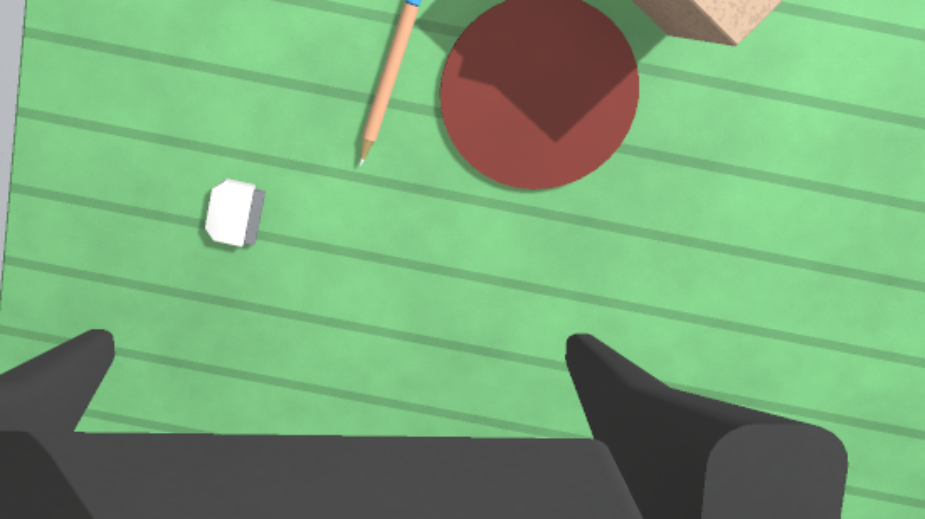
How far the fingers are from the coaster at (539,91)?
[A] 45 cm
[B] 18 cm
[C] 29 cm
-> [C] 29 cm
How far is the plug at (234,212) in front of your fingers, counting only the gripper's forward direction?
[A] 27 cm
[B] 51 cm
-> [A] 27 cm
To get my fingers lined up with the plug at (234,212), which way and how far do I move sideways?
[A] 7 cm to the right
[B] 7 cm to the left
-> [B] 7 cm to the left
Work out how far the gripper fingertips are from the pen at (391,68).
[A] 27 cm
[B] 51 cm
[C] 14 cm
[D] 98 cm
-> [A] 27 cm
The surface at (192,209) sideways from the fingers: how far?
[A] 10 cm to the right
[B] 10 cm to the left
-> [B] 10 cm to the left
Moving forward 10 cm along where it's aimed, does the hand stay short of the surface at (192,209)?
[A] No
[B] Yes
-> [B] Yes
